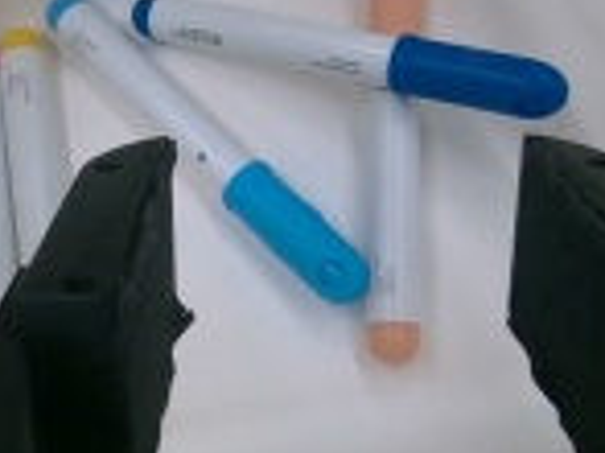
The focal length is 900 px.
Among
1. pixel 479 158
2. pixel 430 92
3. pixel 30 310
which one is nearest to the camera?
pixel 30 310

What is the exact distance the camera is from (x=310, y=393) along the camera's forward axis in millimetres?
252

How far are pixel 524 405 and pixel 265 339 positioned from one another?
7.3 centimetres

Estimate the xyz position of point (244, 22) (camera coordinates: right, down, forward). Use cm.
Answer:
(-1.7, -6.1, 26.5)

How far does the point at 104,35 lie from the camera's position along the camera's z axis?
0.269 metres

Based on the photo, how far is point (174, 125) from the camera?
0.869ft

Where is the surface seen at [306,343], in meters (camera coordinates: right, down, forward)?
(0.001, 0.032, 0.256)

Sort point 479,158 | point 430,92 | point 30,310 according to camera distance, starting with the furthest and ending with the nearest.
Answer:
1. point 479,158
2. point 430,92
3. point 30,310

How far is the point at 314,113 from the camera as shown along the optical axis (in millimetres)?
272

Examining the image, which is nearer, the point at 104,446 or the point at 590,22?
the point at 104,446

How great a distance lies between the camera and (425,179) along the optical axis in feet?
0.875

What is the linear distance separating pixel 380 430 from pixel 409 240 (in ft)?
0.172

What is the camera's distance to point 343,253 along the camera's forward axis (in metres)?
0.247

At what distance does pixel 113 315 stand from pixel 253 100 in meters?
0.206

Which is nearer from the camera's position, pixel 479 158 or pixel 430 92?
pixel 430 92

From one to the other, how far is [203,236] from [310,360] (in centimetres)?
4.7

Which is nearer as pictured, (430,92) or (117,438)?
(117,438)

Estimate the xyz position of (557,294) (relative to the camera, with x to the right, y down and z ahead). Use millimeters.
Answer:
(25, 7, 92)

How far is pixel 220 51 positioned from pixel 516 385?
5.10 inches

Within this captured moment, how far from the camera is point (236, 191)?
253 mm

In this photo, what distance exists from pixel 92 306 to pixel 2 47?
8.76 inches

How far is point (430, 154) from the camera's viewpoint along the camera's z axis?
0.268 m

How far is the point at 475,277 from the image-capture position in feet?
0.850
